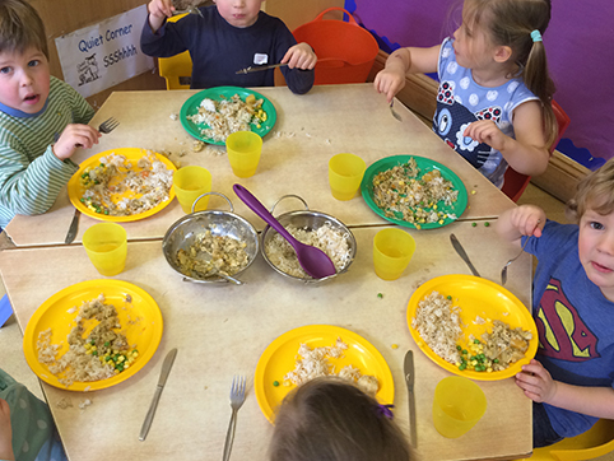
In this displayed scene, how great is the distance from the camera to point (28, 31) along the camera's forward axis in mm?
1515

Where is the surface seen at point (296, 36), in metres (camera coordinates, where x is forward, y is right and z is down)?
(2.76, -0.06, -1.04)

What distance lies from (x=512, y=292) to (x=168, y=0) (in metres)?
1.55

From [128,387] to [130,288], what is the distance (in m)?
0.25

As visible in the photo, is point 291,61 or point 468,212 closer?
point 468,212

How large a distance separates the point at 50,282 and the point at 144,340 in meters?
0.30

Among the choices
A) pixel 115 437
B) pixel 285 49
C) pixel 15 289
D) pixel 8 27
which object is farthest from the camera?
pixel 285 49

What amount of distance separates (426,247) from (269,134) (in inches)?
25.7

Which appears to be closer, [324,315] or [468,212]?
[324,315]

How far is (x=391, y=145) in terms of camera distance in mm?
1741

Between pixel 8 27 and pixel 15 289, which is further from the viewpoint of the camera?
pixel 8 27

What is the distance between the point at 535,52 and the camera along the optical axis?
1.70m

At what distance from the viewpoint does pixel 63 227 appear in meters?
1.37

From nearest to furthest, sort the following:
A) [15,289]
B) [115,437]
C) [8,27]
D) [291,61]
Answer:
[115,437], [15,289], [8,27], [291,61]

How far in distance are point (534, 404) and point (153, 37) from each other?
1.81 meters

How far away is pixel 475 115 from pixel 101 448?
166 centimetres

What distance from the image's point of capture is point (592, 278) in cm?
128

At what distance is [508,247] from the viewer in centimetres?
148

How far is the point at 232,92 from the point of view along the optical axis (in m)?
1.84

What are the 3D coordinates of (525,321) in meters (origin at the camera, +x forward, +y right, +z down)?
(1.29, 0.54, 0.22)

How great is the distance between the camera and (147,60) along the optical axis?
2779 millimetres

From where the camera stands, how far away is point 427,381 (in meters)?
1.15

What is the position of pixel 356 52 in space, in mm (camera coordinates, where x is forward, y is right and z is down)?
(2913, 273, -996)
